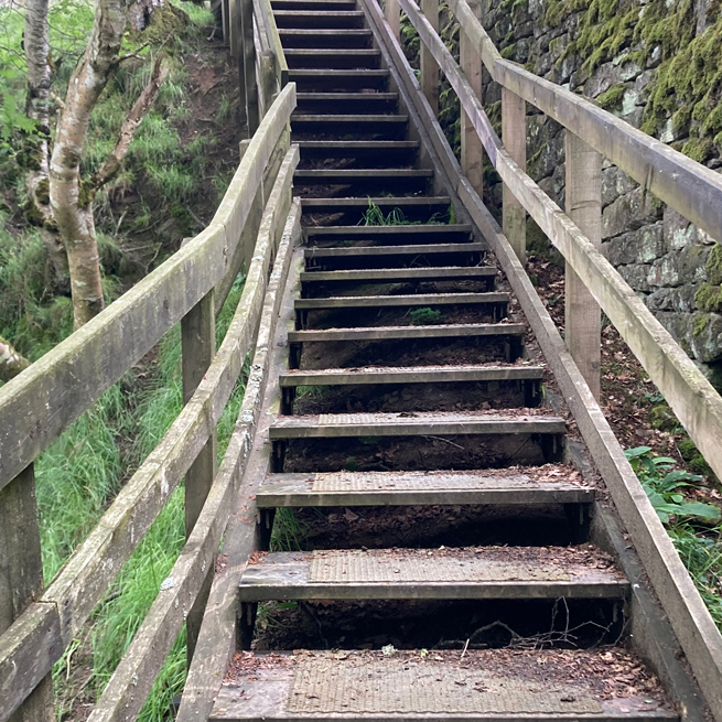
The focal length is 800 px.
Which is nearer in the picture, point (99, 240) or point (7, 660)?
point (7, 660)

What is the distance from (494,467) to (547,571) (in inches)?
31.8

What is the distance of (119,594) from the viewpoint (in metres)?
3.08

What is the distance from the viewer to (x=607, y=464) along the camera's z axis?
2.48 meters

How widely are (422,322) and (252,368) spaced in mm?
1362

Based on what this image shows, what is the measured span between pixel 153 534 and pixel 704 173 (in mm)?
2436

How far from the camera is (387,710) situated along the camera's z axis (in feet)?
6.13

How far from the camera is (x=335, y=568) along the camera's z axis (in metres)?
2.33

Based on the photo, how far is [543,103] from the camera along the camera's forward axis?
3157 millimetres

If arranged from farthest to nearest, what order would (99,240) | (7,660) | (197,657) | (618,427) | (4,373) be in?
1. (99,240)
2. (4,373)
3. (618,427)
4. (197,657)
5. (7,660)

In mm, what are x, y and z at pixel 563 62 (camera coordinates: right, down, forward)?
(1165, -1722, 4594)

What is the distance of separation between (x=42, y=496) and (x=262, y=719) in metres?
2.60

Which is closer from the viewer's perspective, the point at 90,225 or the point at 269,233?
the point at 269,233

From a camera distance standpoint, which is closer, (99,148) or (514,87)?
(514,87)

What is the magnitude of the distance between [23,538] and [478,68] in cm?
399

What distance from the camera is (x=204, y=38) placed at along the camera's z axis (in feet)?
28.8

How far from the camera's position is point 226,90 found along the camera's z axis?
7888mm

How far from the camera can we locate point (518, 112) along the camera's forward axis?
3.68m

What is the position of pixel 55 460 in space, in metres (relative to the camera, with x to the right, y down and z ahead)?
(-1.64, 0.53, 4.27)

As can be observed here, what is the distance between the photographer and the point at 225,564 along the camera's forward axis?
230 cm

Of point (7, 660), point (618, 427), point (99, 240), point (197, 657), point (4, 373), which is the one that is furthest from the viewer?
point (99, 240)

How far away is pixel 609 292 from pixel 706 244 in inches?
49.9

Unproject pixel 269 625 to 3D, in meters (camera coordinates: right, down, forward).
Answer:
(-0.28, 0.80, 2.47)
